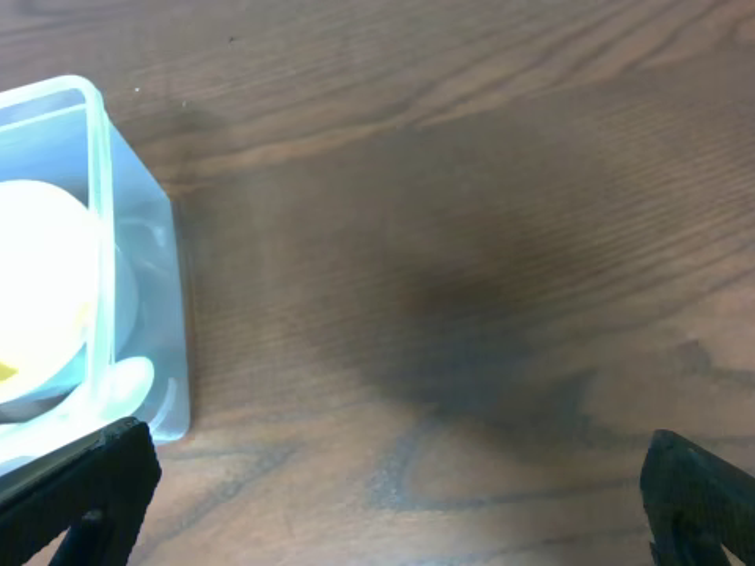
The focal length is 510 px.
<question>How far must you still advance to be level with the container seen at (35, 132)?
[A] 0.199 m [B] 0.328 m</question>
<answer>A</answer>
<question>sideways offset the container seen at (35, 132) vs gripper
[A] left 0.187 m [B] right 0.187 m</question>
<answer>A</answer>
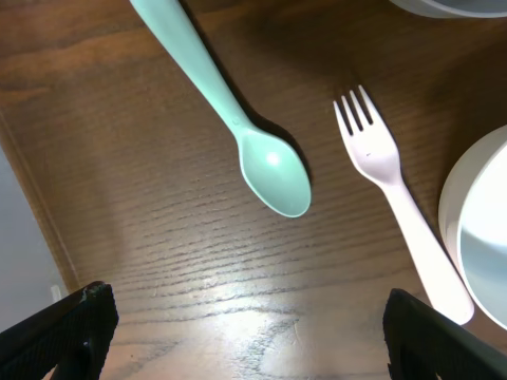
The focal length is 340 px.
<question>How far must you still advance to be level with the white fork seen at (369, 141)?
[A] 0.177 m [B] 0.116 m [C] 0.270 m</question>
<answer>B</answer>
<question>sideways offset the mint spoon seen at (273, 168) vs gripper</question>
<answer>right 0.015 m</answer>
